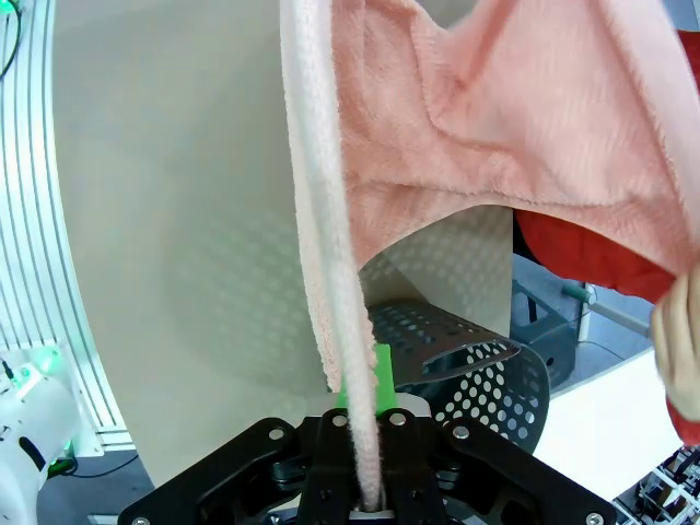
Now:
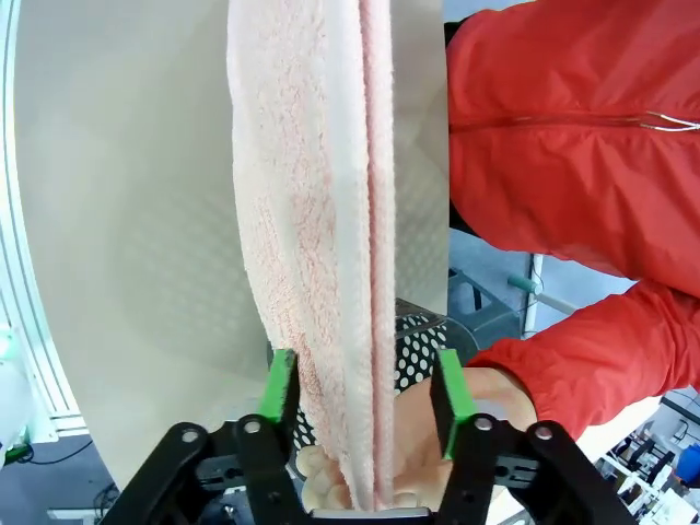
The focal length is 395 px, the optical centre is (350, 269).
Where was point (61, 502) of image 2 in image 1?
[103, 509]
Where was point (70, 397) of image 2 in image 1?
[117, 413]
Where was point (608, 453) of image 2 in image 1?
[658, 466]
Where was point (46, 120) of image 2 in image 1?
[88, 136]
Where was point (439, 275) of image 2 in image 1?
[502, 292]
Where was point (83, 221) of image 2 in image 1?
[131, 240]
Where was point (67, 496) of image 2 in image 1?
[110, 502]
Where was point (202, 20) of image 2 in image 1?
[250, 29]
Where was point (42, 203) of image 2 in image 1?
[86, 221]
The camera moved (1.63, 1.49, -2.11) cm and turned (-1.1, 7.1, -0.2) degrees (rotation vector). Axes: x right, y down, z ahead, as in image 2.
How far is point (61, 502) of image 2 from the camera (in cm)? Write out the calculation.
Same point in image 1: (103, 509)
Lens distortion: too large to triangulate
Depth by eye ≈ 138.3 cm
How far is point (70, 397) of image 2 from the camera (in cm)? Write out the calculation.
Same point in image 1: (117, 413)
Lens distortion: too large to triangulate
Depth by eye ≈ 57.5 cm
